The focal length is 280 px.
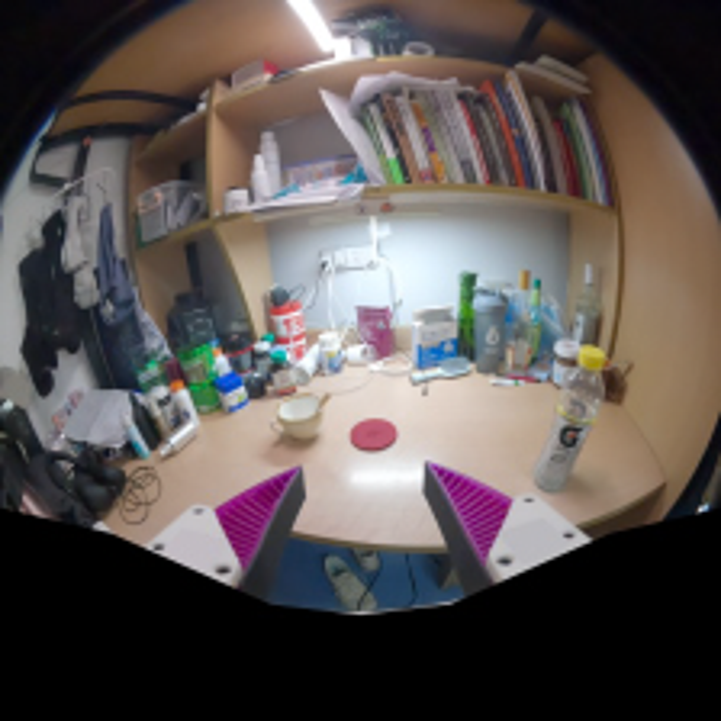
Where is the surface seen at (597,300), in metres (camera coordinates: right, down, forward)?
(0.640, -0.158, 0.546)

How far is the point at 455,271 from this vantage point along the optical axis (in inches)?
34.93

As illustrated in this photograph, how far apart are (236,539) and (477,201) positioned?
81.9 cm

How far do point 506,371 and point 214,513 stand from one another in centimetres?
74.7

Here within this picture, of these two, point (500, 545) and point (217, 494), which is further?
point (217, 494)

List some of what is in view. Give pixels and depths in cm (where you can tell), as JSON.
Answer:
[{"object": "flat red coaster", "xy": [374, 432], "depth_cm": 54.2}, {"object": "clear bottle", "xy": [571, 410]}, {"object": "small white cup", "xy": [300, 413]}, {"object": "bench", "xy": [484, 452], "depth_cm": 45.9}]

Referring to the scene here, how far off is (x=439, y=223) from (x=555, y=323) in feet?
1.58

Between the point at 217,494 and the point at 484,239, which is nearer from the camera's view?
the point at 217,494

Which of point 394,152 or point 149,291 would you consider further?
point 149,291

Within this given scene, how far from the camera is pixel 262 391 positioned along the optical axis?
0.72m

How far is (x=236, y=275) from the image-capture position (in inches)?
26.81

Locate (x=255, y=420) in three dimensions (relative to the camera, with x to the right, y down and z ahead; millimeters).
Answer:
(-252, 145, 623)

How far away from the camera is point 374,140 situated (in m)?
0.49

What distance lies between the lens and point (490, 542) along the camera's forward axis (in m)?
0.07

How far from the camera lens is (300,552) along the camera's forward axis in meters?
1.03

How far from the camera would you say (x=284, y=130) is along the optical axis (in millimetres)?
686

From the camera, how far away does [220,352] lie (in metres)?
0.73

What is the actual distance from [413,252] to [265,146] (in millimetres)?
589
